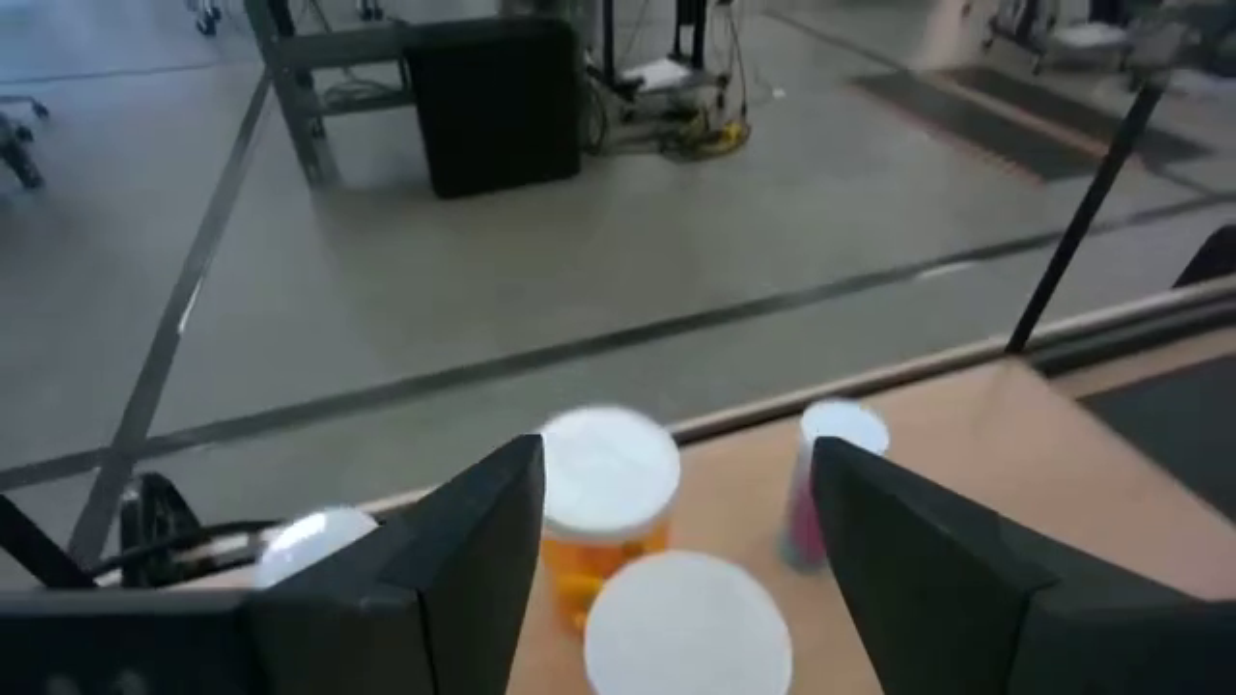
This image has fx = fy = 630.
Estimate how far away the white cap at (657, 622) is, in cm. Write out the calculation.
Actual size ≈ 4.3 cm
Edges: (588, 622), (783, 622)
Apparent size = 783 - 588 = 195 px
Depth = focal length * actual size / apparent size = 630 * 4.3 / 195 = 13.9 cm
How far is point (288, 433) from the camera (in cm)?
149.4
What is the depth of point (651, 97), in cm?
301.7
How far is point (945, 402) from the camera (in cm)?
28.5
